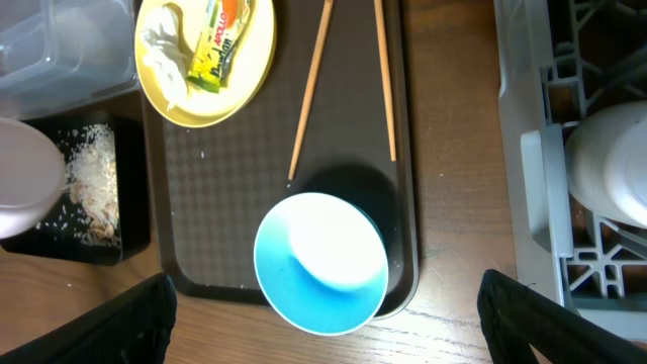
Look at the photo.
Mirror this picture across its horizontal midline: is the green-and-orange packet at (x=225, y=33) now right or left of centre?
left
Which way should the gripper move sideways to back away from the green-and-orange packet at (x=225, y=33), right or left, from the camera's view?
right
